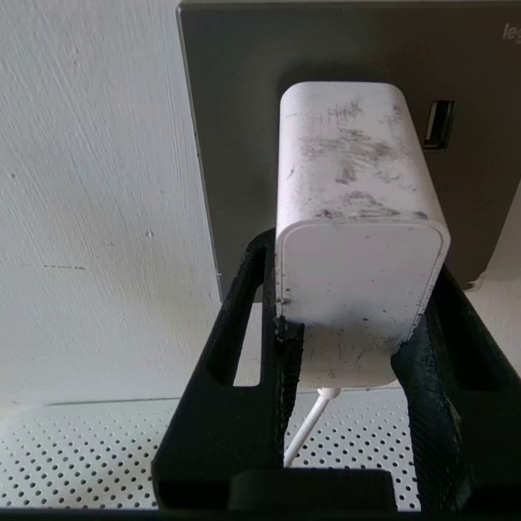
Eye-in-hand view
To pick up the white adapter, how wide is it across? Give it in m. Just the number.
0.03
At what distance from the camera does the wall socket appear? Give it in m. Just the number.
0.11
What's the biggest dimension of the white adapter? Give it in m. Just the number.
0.07
